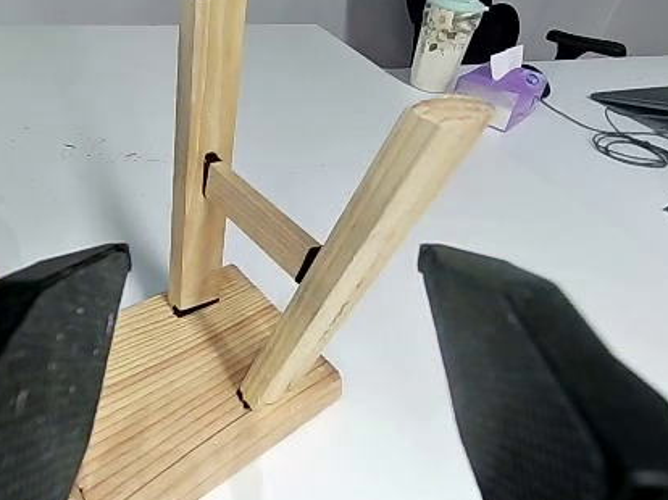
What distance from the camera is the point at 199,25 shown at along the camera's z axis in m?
0.206

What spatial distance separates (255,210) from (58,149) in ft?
1.270

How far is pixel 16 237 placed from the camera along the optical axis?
387 mm

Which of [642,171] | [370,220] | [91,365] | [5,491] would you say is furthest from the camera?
[642,171]

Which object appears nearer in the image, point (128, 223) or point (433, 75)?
point (128, 223)

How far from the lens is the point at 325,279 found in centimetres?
17.8

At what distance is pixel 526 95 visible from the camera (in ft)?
2.350

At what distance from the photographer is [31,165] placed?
0.468 meters

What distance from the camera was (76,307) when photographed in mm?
77

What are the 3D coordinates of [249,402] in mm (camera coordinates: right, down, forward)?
(-47, 84, 271)

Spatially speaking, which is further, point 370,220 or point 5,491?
point 370,220

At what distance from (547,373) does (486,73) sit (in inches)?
29.63

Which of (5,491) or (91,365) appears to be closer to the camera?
(5,491)

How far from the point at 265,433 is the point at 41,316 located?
22.6 centimetres

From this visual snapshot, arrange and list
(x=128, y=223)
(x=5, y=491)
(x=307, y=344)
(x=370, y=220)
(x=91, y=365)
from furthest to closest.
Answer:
(x=128, y=223)
(x=307, y=344)
(x=370, y=220)
(x=91, y=365)
(x=5, y=491)

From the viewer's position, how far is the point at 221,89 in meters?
0.234

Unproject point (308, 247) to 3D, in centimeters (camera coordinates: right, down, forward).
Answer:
(-1.0, -0.1, 19.3)

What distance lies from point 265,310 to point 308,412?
0.240 ft

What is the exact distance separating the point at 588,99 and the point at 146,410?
0.853 meters

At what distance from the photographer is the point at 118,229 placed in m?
0.412

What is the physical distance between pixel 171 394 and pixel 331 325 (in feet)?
0.411

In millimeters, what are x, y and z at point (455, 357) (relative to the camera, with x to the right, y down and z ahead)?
(21, 19, 88)

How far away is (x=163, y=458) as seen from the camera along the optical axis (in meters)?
0.243
